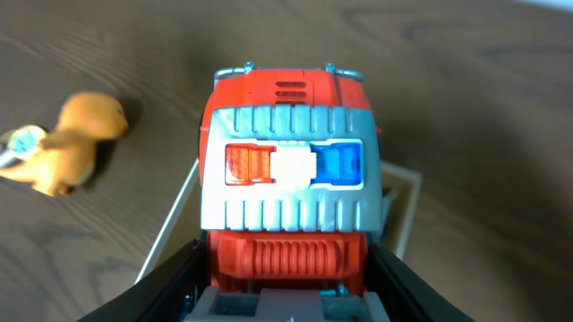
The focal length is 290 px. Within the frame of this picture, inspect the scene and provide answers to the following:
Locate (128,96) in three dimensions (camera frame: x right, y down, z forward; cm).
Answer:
(-22.7, -9.3, 42.2)

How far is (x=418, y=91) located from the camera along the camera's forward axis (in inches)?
14.58

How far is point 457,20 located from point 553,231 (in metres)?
0.29

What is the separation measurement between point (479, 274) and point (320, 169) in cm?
31.1

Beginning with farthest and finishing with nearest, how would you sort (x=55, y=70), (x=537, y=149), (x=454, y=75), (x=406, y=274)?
(x=55, y=70) > (x=454, y=75) > (x=537, y=149) > (x=406, y=274)

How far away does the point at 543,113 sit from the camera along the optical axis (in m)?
0.34

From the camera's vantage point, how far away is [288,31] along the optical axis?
427 mm

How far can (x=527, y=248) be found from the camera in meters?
0.30

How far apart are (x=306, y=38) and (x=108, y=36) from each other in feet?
1.06

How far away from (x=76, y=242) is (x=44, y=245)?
0.04 m

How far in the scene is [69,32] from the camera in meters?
0.48

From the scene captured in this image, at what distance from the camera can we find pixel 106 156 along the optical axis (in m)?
0.39

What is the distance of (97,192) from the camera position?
0.38 meters

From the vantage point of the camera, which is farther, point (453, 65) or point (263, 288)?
point (453, 65)

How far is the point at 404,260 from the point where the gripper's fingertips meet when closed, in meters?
0.26

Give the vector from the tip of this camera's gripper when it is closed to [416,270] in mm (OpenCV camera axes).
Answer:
(140, 82, 208)

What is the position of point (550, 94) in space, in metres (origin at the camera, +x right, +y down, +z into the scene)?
(0.323, -0.079, 0.349)

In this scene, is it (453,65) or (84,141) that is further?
(453,65)

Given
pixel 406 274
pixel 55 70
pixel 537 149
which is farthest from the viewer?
pixel 55 70

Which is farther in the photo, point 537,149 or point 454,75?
point 454,75

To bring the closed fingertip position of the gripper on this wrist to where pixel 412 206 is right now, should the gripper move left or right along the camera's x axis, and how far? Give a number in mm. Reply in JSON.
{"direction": "right", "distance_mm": 144}

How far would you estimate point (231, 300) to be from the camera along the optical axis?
0.238 ft

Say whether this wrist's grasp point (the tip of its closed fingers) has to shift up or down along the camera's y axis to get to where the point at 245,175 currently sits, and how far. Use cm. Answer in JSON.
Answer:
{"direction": "up", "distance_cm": 3.1}

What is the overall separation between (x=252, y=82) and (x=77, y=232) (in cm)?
38.9

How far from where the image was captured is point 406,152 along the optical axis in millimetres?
346

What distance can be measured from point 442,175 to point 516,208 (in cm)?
8.0

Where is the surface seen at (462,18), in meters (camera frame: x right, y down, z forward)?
(0.248, -0.196, 0.399)
